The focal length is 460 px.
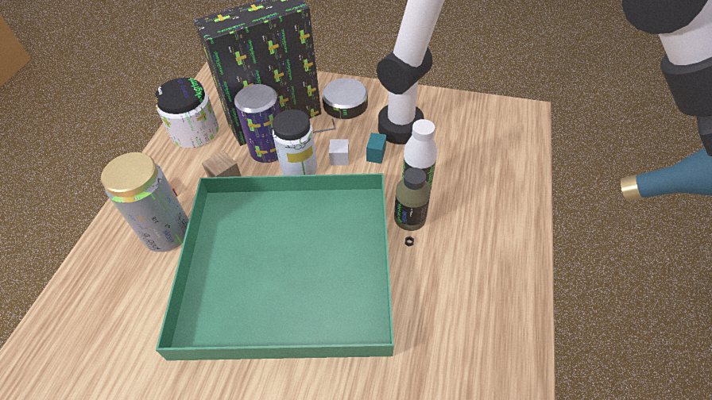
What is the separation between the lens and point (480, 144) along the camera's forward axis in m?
0.805

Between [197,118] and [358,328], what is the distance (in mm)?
439

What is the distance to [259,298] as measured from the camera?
2.079 ft

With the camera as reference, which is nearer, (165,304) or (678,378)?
(165,304)

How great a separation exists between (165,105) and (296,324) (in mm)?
414

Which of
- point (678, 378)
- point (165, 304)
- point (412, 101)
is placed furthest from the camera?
point (678, 378)

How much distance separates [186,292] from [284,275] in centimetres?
13.7

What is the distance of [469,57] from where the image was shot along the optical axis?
7.750ft

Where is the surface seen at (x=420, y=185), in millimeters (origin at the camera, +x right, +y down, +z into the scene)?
(89, -20, 629)

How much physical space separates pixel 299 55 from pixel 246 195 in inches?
9.54

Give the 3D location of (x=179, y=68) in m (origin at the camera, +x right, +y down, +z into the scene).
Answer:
(-0.910, -0.677, 2.367)

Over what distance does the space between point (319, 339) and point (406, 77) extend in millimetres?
395

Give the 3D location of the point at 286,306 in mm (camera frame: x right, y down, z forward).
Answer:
(-95, 145, 625)

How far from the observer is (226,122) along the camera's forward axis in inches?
33.63

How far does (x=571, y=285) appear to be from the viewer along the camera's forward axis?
5.163ft

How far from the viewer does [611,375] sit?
1391 millimetres

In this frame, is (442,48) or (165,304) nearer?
(165,304)

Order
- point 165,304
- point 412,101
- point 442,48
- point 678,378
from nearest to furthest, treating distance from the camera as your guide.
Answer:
point 165,304
point 412,101
point 678,378
point 442,48

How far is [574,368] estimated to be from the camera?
1405mm

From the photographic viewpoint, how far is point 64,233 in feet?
5.765

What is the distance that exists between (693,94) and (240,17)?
1.882 feet

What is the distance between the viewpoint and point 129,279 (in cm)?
65.9

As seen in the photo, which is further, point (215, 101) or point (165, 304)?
point (215, 101)
